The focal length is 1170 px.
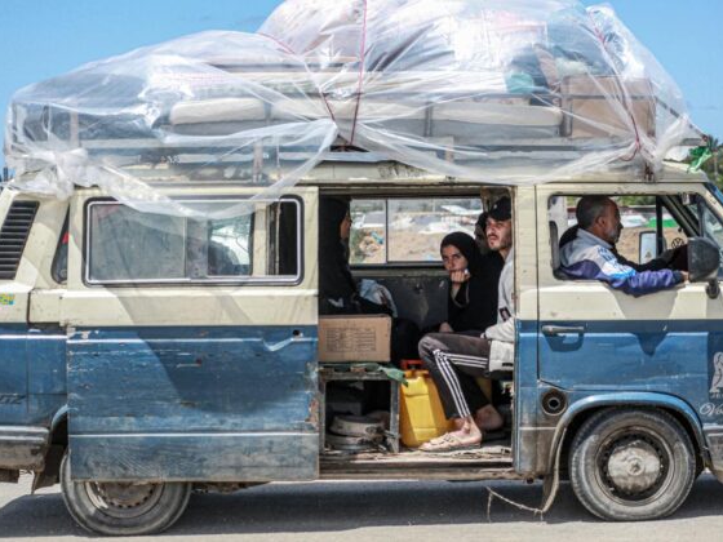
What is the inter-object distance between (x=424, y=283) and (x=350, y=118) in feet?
7.82

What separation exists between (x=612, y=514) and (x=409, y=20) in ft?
10.0

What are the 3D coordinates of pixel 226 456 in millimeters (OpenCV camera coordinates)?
(-751, 1032, 6493)

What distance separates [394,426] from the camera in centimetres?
688

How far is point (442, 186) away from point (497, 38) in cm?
89

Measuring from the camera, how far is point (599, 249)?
6.66m

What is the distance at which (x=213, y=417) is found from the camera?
21.3 feet

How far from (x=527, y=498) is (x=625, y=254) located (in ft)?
5.96

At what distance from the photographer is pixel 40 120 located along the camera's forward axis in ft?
21.2

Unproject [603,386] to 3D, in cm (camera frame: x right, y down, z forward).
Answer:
(135, 65, 651)

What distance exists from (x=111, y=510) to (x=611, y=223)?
336 cm

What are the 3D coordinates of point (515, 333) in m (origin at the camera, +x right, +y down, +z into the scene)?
(0.87, 0.35, 6.54)

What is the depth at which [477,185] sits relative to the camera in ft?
21.7

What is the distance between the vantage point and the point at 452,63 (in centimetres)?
649

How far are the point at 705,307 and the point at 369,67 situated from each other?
2.31m

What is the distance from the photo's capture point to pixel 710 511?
7.05 m

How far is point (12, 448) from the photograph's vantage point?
21.3 feet

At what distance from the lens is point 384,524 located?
6.95 m
